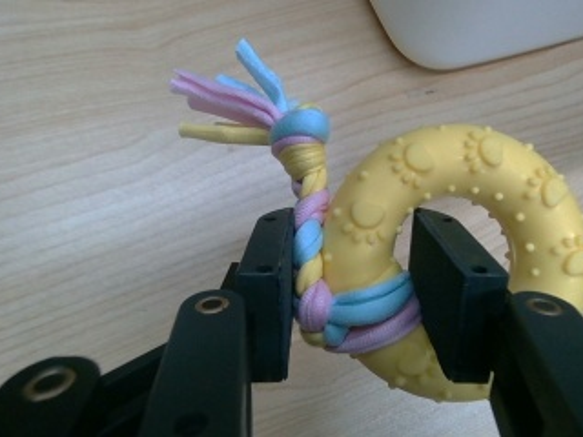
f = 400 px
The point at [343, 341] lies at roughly nine centimetres from the camera.
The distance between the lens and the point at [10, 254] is eighteen centimetres.
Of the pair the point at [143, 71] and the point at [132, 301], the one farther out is the point at [143, 71].
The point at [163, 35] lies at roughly twenty-two centimetres from the camera.
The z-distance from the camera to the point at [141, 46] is twenty-two centimetres.
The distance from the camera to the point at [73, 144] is twenty centimetres.
